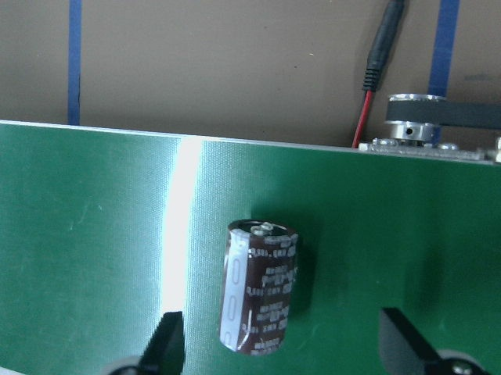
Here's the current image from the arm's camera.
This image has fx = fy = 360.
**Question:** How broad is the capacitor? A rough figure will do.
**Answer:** 0.03 m

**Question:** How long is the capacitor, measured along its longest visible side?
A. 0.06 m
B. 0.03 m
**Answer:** A.

